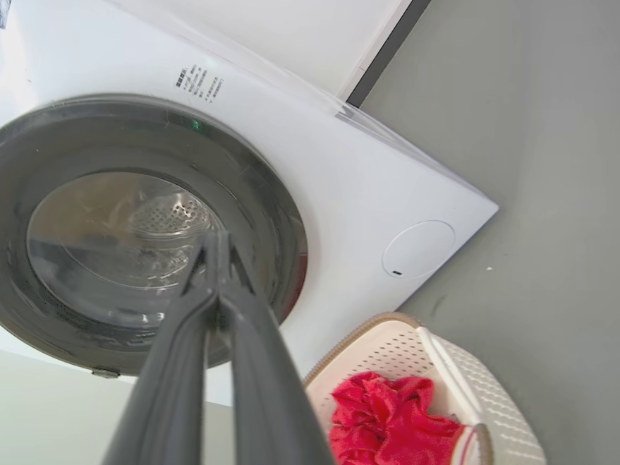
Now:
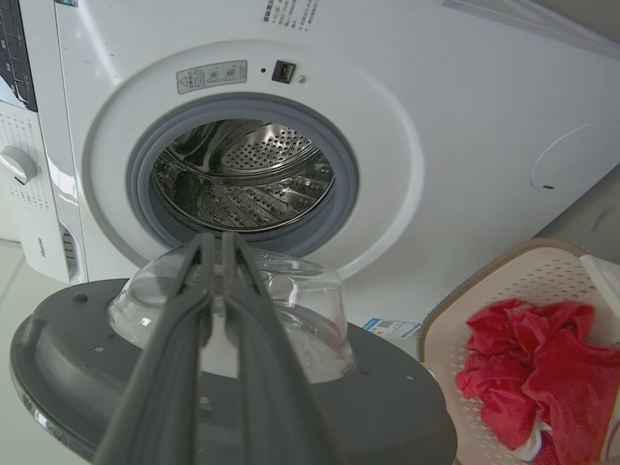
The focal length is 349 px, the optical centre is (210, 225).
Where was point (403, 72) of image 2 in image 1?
[287, 156]
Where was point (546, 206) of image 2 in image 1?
[396, 291]
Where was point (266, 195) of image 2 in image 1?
[166, 258]
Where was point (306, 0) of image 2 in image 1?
[213, 77]
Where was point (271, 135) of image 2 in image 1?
[180, 203]
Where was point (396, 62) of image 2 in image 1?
[282, 146]
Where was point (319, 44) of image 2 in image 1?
[222, 117]
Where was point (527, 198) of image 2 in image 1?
[381, 282]
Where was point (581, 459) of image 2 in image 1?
out of view
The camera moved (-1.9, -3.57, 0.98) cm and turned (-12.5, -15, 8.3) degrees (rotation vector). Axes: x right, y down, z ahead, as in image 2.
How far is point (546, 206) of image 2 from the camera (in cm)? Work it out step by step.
Same point in image 1: (396, 291)
Lens distortion: too large to triangulate
Depth ~ 46.9 cm
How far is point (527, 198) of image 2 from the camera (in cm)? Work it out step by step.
Same point in image 1: (381, 282)
Lens distortion: too large to triangulate
Depth ~ 46.2 cm
